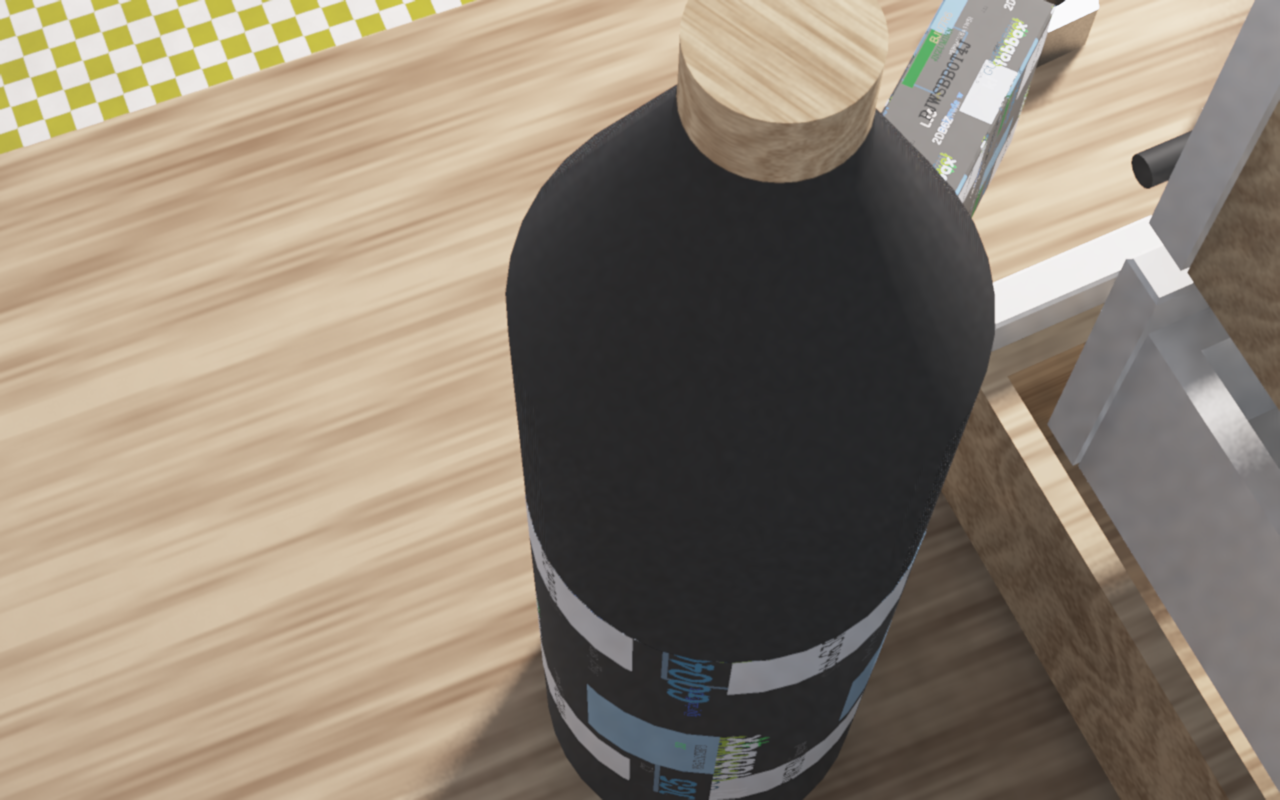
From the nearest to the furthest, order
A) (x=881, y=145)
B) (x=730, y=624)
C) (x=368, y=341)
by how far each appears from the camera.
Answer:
(x=881, y=145)
(x=730, y=624)
(x=368, y=341)

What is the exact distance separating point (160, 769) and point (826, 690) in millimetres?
209

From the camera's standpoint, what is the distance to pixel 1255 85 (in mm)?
335

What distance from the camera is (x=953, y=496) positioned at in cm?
57.2

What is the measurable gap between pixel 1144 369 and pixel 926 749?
0.570 feet

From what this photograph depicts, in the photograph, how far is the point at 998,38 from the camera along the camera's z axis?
22.53 inches

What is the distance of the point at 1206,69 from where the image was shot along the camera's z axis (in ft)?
2.16

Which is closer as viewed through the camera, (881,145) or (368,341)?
(881,145)

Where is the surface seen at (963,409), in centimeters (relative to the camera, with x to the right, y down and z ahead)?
(5.6, 0.2, 34.5)

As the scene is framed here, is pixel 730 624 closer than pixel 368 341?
Yes

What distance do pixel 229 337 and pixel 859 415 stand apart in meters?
0.33

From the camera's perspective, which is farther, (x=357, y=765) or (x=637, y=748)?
(x=357, y=765)

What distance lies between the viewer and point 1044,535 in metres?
0.52

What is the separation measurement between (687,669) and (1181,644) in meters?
0.20

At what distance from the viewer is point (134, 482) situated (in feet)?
1.94

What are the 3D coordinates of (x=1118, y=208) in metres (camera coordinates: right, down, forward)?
(0.153, -0.061, 0.635)

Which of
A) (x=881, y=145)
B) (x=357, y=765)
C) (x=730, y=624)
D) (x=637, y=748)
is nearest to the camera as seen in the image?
(x=881, y=145)

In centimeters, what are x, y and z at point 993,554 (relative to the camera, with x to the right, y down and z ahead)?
(10.0, 4.4, 55.9)

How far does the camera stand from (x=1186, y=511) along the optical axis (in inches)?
16.97

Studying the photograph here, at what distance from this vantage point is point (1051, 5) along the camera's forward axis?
0.58 m

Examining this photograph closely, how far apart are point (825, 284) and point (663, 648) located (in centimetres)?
12.1

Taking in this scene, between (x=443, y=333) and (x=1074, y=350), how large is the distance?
0.20 m

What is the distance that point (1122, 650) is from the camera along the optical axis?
49.8 centimetres
